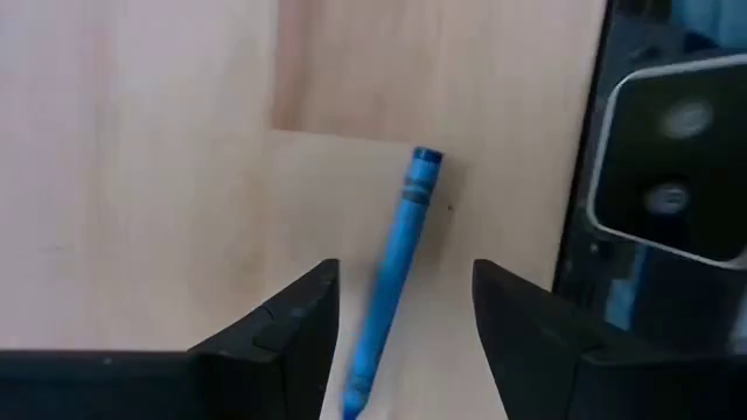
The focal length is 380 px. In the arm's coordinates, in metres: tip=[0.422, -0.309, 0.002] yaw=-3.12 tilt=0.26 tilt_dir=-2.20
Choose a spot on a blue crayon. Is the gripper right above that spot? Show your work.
Blue crayon: pixel (421, 179)
Where the gripper would land: (409, 277)
Gap right in the picture ≈ 0.003 m
Gap up in the picture ≈ 0.029 m
Picture right, in the arm's axes = (cos(yaw), sin(yaw)) = (cos(-3.12), sin(-3.12)) = (-1.000, -0.022)
Picture up, in the arm's axes = (-sin(yaw), cos(yaw)) = (0.022, -1.000)
Move = gap right × picture right + gap up × picture up = 0.003 × (-1.000, -0.022) + 0.029 × (0.022, -1.000) = (-0.002, -0.029) m
Target = tip + move = (0.422, -0.309) + (-0.002, -0.029) = (0.420, -0.338) m
Distance to move = √((-0.002)² + (-0.029)²) = 0.029 m
Lined up (within 0.02 m)? 0.029 ≥ 0.02, so no
